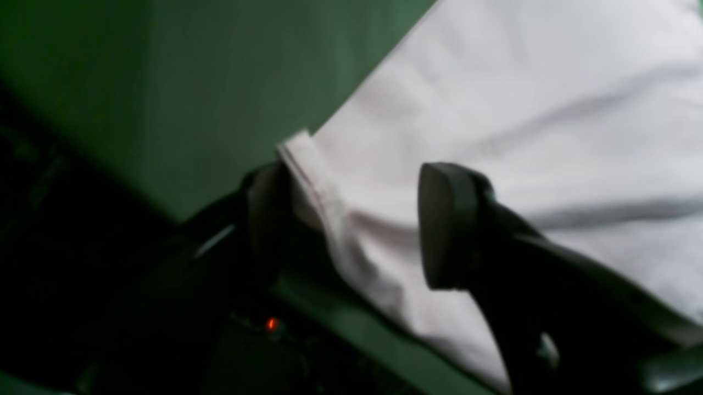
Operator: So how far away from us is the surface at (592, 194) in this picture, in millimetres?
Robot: 207
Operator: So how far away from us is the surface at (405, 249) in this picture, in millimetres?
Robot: 159
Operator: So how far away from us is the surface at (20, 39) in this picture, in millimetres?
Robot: 121
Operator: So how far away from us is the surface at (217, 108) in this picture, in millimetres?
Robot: 143
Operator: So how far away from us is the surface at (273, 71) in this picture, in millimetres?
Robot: 152
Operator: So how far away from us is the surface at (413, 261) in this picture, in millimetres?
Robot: 159
